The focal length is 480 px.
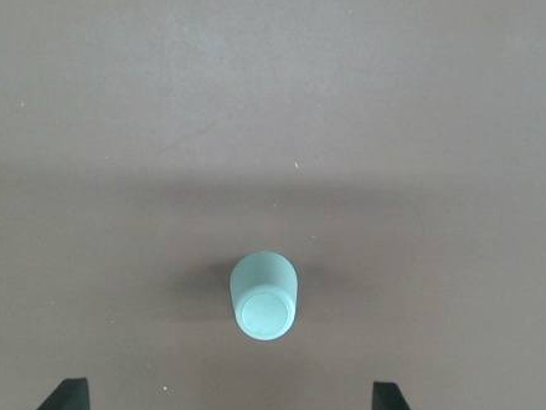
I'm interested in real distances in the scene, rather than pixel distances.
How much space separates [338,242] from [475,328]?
193 millimetres

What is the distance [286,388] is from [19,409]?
314 mm

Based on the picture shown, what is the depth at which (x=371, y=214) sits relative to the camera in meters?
0.520

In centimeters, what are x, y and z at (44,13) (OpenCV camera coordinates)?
(-22.5, -18.8, 47.0)

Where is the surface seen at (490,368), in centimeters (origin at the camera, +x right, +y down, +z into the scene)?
(25.6, 19.2, 56.0)

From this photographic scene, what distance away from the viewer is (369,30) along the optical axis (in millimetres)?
485

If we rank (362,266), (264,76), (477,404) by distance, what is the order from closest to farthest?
(264,76) → (362,266) → (477,404)

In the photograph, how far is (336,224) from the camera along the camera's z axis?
0.521 metres

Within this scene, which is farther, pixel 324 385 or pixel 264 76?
pixel 324 385

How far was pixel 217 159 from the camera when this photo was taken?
503 mm

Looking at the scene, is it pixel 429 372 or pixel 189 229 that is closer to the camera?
pixel 189 229

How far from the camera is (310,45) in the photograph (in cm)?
48.6

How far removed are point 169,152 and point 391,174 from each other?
0.771 ft

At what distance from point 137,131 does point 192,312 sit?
0.206 m

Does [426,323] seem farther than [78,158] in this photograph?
Yes

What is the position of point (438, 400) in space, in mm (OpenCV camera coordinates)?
(198, 234, 566)

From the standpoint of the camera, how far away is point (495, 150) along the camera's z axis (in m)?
0.512

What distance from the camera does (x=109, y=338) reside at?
536 millimetres

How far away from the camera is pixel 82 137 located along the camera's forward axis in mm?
494

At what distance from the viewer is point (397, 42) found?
488mm

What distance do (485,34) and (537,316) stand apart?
32.0cm

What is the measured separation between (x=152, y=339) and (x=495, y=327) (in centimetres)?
39.5

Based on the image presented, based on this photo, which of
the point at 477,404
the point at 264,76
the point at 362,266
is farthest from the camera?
the point at 477,404
